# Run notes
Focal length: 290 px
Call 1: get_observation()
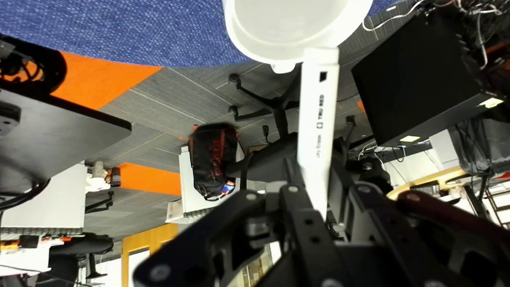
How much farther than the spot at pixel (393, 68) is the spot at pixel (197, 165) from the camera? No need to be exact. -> Approximately 670 mm
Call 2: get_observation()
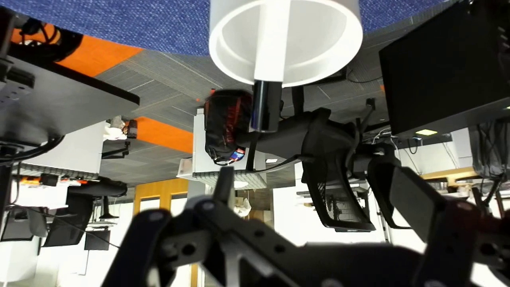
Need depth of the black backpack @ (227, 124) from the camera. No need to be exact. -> Approximately 2152 mm
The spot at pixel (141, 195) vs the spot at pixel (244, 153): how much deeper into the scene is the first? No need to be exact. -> Approximately 3822 mm
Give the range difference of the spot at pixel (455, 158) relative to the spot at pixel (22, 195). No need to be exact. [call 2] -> Approximately 913 mm
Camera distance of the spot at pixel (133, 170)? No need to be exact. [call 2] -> Approximately 5154 mm
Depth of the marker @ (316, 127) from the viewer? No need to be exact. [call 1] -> Approximately 145 mm
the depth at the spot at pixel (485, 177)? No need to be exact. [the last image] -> Approximately 1415 mm
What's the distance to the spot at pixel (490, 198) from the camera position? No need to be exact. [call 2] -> Approximately 1487 mm
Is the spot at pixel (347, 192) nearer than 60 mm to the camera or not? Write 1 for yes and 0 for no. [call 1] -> 0
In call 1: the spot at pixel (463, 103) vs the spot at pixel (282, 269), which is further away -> The spot at pixel (463, 103)
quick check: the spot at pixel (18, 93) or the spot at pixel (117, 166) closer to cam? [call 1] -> The spot at pixel (18, 93)
